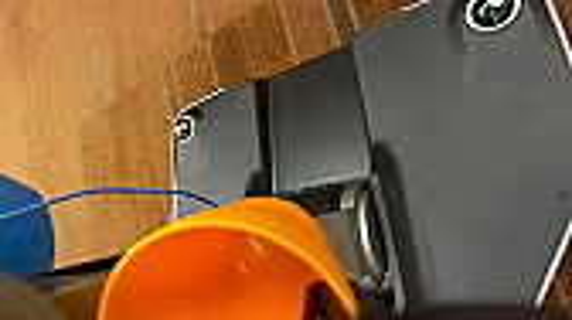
The depth of the spot at pixel 284,45 is 88.2 centimetres.
Seen from the camera, the blue bowl at 22,229 lies at a depth of 27.8 centimetres.
From where the picture was taken, the spot at pixel 403,165 is about 40.0 centimetres away.
Seen from the camera, the yellow bowl at 229,263 lies at a depth of 20.2 centimetres.
The spot at pixel 236,28 sits 98.2 centimetres from the camera.
The front-to-back separation from the spot at pixel 209,216 back to the spot at pixel 137,175 is 99.2 centimetres.
Looking through the camera, the spot at pixel 308,226 is about 15.5 centimetres away.
